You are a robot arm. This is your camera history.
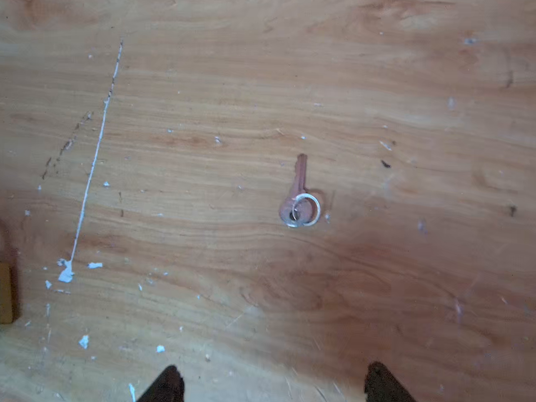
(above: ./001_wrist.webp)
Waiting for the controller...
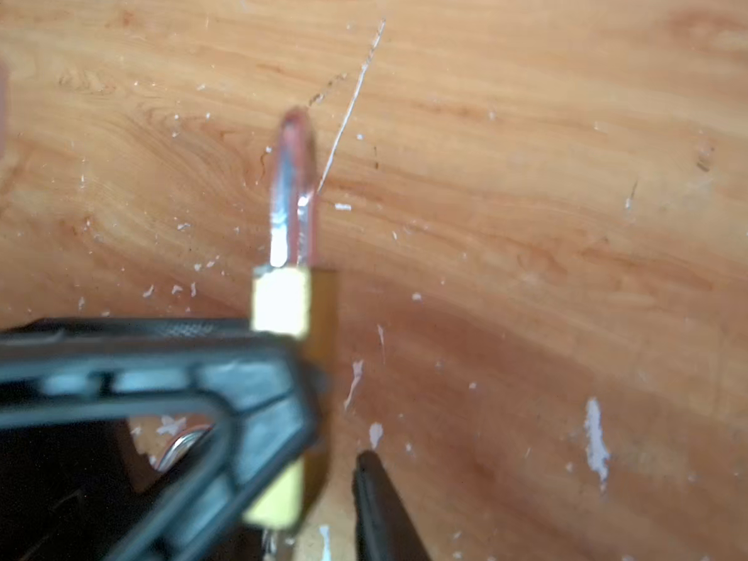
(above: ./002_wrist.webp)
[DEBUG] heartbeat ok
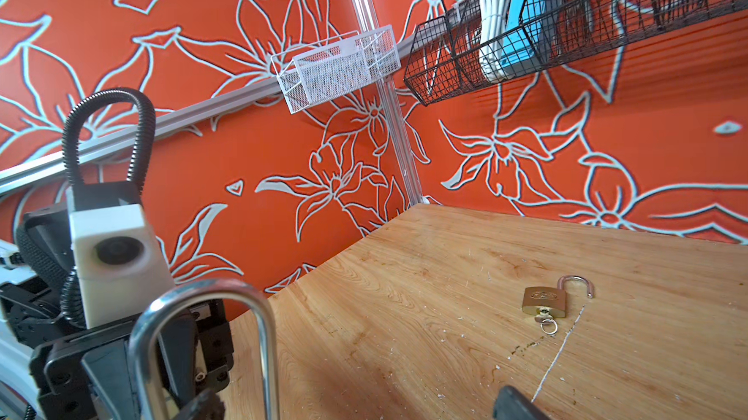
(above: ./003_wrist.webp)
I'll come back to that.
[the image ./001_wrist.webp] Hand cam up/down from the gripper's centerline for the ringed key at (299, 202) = up
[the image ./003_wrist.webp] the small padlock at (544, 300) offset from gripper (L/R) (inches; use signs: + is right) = +9.9
